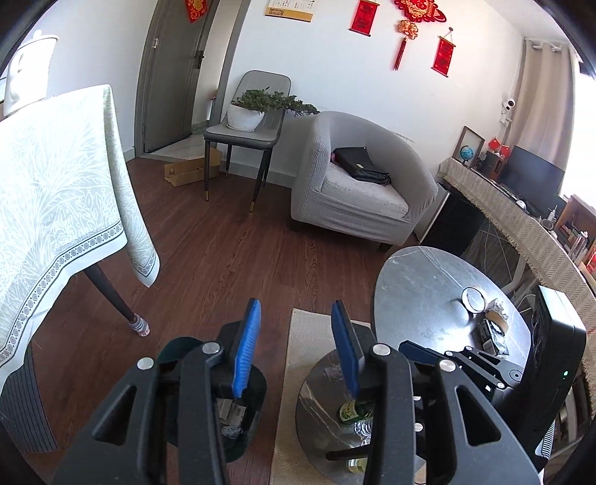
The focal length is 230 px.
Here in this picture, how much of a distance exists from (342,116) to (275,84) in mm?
486

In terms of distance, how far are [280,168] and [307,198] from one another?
67.1 cm

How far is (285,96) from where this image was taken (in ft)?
4.053

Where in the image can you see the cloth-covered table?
(56, 178)

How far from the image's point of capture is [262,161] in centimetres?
118.4

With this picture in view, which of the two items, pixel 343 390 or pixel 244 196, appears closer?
pixel 343 390

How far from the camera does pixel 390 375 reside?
64 millimetres

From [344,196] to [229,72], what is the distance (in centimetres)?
121.8

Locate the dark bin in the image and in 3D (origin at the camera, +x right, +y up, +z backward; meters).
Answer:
[253, 392], at (-0.098, -0.337, -0.449)

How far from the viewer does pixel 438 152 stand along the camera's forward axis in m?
1.403

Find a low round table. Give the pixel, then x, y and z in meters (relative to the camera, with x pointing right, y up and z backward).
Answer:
(428, 299), at (0.207, -0.081, -0.310)

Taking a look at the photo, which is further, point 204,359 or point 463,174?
point 463,174

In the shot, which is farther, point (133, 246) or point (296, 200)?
point (296, 200)

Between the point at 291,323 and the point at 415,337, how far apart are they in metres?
0.620

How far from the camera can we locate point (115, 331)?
56.8 cm

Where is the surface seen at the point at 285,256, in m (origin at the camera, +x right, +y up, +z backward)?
(-0.053, -0.047, -1.106)

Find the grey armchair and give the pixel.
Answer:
(357,183)

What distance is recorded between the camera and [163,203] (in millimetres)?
1192

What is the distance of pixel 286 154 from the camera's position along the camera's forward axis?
1557mm

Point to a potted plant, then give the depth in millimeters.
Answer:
[253, 111], 1075 millimeters

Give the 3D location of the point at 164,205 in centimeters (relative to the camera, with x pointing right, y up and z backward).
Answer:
(-77.3, 24.3, -117.7)

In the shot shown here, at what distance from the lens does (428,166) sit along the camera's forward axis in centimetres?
148.4
